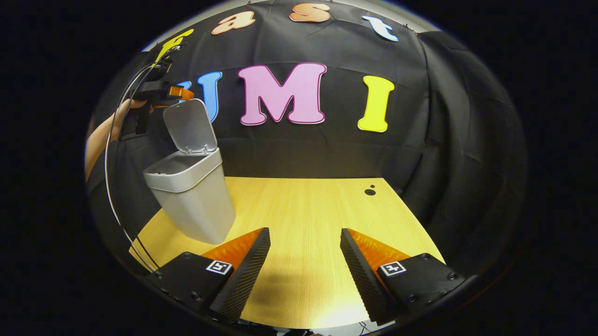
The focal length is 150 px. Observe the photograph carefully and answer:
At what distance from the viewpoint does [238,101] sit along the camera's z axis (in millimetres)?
520

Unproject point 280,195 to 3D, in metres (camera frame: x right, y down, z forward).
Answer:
(-0.093, 0.117, 0.645)

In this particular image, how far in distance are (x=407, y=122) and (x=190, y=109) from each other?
90.8 cm

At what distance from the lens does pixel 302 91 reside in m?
0.505

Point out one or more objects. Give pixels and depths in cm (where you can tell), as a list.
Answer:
- wooden table [317,210]: 56.0 cm
- thin cable [106,177]
- grey bin [196,200]: 29.4 cm

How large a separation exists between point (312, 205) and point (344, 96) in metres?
0.524

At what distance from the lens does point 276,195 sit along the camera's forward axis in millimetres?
644

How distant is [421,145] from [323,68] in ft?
2.300

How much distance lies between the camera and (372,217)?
1.678 ft

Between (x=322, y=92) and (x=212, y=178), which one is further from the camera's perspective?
(x=322, y=92)

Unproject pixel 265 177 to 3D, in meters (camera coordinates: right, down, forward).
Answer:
(-0.185, 0.029, 0.763)

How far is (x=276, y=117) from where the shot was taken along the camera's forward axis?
0.568 m

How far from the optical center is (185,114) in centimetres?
31.8

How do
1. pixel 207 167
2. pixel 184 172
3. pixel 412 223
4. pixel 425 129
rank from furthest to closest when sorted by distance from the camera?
pixel 425 129 → pixel 412 223 → pixel 207 167 → pixel 184 172

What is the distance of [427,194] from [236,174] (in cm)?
111.1

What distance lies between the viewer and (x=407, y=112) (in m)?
0.545

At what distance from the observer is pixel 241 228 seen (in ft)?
1.511

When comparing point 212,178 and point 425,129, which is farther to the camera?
point 425,129
